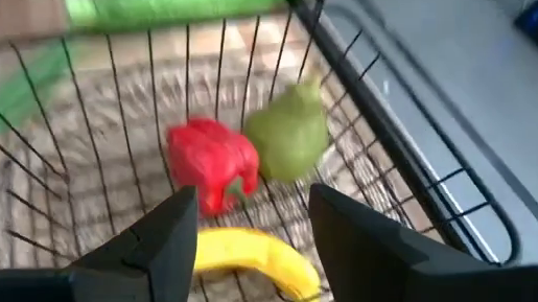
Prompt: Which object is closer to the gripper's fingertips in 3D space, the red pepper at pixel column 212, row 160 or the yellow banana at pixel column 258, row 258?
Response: The yellow banana

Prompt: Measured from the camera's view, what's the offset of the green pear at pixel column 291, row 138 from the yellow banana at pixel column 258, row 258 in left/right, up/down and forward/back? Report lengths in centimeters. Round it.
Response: Right: 3 centimetres, up: 8 centimetres, forward: 7 centimetres

